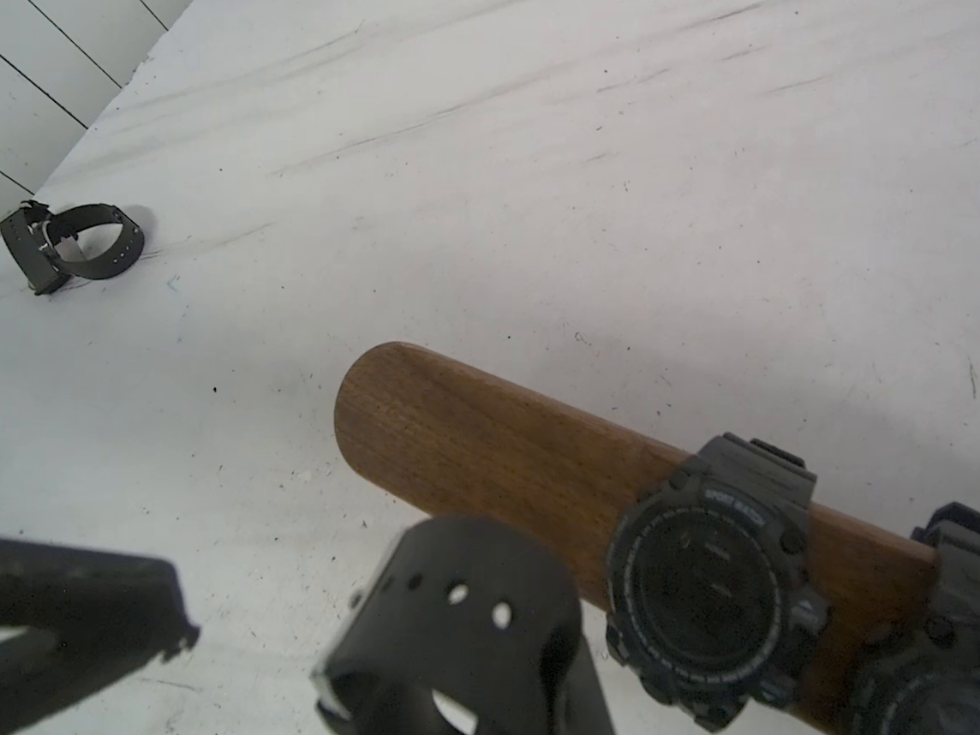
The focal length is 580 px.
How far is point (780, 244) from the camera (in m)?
0.276
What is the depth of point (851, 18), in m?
0.324
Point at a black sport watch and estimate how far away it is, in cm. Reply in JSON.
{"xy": [717, 615], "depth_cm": 13.8}
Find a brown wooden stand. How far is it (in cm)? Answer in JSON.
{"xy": [460, 440], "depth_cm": 19.2}
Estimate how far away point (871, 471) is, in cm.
22.4
